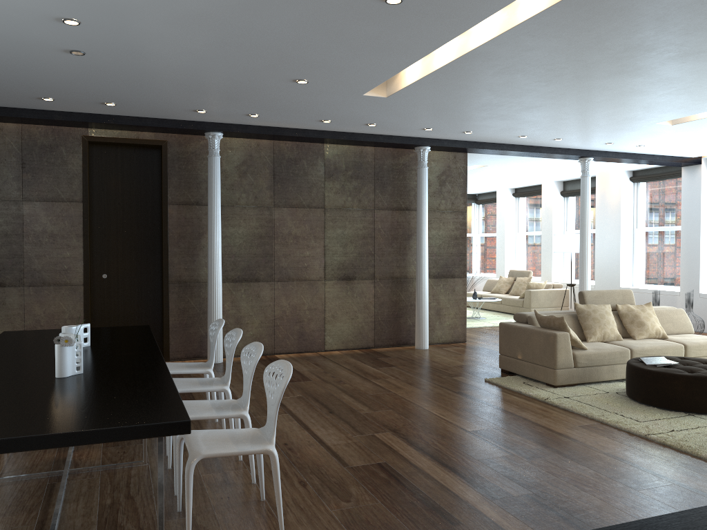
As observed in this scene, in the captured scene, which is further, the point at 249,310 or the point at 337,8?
the point at 249,310

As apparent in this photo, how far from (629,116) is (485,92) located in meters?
2.26

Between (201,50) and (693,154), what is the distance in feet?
28.4

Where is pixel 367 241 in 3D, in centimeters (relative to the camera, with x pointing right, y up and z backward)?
(20, 33, -876)

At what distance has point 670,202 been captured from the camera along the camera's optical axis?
11.5m

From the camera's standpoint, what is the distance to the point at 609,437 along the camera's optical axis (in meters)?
4.70

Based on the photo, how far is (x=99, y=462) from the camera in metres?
4.14

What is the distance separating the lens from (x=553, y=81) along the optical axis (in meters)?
5.66

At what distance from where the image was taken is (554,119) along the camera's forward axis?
7320 mm

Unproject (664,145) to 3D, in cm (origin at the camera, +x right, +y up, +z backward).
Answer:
(467, 180, -919)

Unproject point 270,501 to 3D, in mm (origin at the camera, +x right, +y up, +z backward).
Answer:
(-473, -1356, -3511)

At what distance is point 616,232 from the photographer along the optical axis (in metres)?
12.3

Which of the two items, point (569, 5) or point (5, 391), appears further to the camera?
point (569, 5)

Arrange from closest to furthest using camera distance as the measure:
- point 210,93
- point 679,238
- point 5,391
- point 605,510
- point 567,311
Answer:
point 5,391
point 605,510
point 210,93
point 567,311
point 679,238

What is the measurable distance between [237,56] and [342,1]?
4.57ft

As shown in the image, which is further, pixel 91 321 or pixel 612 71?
pixel 91 321

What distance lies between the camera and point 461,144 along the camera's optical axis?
8784 millimetres

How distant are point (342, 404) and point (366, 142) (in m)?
4.01

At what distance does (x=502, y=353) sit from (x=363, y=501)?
3960 millimetres

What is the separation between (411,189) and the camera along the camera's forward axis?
29.5 ft

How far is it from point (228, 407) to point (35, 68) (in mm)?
3516

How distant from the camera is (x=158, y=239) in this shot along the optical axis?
26.1 ft

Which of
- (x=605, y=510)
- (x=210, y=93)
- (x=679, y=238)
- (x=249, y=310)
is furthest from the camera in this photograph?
(x=679, y=238)
